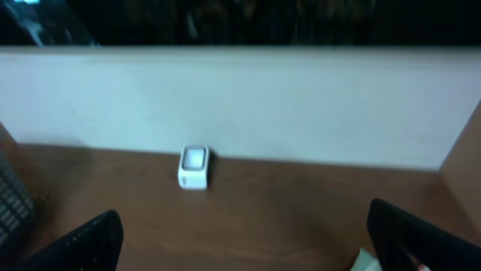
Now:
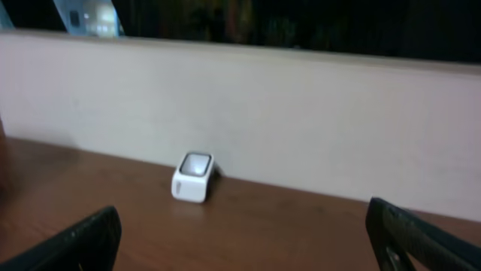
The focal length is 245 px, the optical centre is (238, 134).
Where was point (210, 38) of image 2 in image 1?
[185, 44]
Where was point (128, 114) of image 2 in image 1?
[124, 117]
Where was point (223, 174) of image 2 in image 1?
[218, 155]
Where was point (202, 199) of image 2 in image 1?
[205, 187]
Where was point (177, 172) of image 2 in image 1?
[180, 167]
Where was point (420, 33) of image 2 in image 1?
[382, 26]
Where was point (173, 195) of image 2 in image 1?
[181, 185]
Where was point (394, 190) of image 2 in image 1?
[358, 154]
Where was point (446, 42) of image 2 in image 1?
[405, 33]
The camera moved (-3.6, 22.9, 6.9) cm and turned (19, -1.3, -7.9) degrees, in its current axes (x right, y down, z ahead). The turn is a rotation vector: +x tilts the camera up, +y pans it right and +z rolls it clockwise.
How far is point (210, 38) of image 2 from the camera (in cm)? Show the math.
Same point in image 1: (185, 44)
Lens distortion: small
With the camera's turn undone = (185, 44) rotated by (-19, 1.3, 7.9) degrees = (201, 123)
Parallax in y = 123 - 38 = 85 px
Pixels from centre = 123 - 134 = -11 px
Depth = (focal length · move down - pixels from centre · move ahead) / parallax = (245 · 22.9 - (-11) · 6.9) / 85 = (5610.5 - (-75.9)) / 85 = 5686.4 / 85 = 66.9 cm
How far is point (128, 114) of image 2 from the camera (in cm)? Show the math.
Same point in image 1: (124, 117)
Lens distortion: small
With the camera's turn undone = (124, 117) rotated by (-19, 1.3, 7.9) degrees = (126, 184)
Parallax in y = 184 - 114 = 70 px
Pixels from centre = 184 - 134 = 50 px
Depth = (focal length · move down - pixels from centre · move ahead) / parallax = (245 · 22.9 - 50 · 6.9) / 70 = (5610.5 - 345) / 70 = 5265.5 / 70 = 75.2 cm
